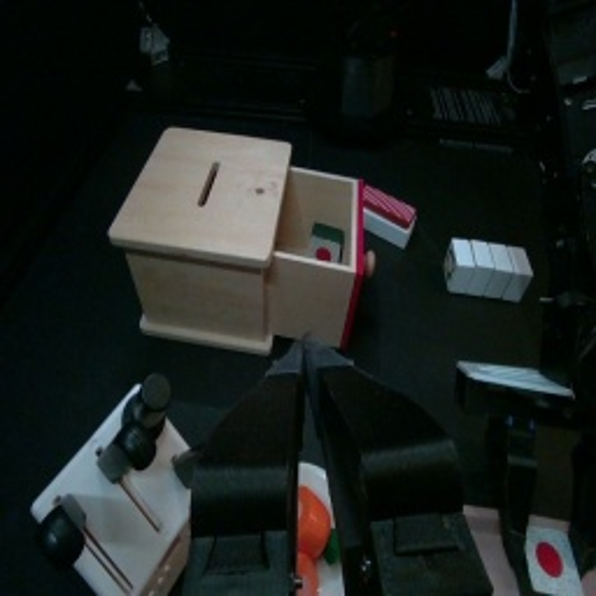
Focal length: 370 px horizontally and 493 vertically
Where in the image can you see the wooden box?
(x=210, y=233)
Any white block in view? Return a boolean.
true
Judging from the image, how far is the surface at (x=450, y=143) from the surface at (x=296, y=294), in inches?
approx. 19.2 inches
